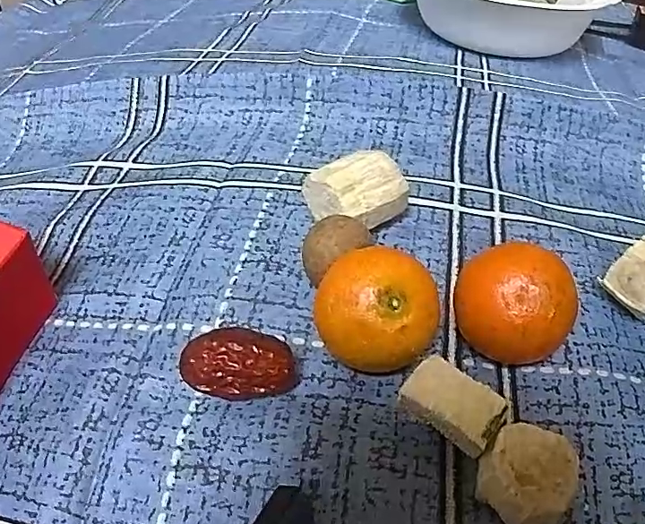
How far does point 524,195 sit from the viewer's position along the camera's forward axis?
0.212 m

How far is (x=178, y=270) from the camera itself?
18.2 centimetres

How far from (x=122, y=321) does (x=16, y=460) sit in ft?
0.180

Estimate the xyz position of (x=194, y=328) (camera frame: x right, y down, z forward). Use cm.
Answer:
(-3.9, 1.8, 16.2)

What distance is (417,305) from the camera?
13.7cm

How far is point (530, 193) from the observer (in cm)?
21.4

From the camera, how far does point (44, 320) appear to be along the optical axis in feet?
0.554

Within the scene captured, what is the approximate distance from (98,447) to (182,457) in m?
0.025

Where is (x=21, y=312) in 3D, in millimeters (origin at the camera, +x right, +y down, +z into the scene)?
(-97, 11, 157)

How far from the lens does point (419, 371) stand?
126 millimetres

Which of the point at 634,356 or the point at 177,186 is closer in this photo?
the point at 634,356

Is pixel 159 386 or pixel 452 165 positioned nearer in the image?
pixel 159 386

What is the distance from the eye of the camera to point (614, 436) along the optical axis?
0.127 meters

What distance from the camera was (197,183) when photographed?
21.9cm

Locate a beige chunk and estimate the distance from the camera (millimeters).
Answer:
(528,476), 108 millimeters

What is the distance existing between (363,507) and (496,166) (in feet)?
0.531

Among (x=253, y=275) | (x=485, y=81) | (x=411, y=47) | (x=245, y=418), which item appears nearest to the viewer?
(x=245, y=418)
